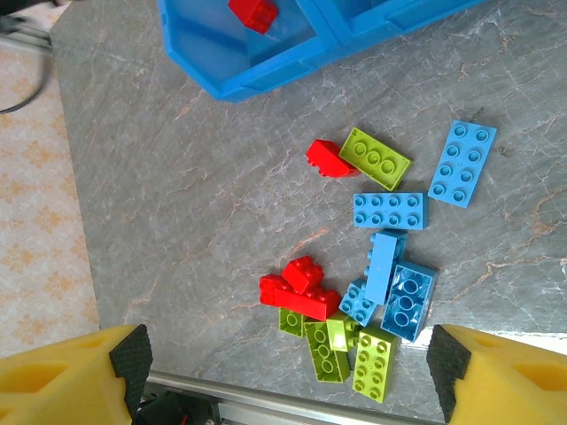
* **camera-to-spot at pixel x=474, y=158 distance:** 26 centimeters
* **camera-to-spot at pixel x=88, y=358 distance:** 7 centimeters
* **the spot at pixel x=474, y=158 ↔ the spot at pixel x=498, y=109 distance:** 4 centimeters
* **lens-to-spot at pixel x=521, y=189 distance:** 26 centimeters
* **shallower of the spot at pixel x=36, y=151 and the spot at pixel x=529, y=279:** The spot at pixel x=529, y=279
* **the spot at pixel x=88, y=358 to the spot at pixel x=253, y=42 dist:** 40 centimeters
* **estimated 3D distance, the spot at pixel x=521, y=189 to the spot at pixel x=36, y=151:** 87 centimeters
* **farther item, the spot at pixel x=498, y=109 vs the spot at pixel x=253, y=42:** The spot at pixel x=253, y=42
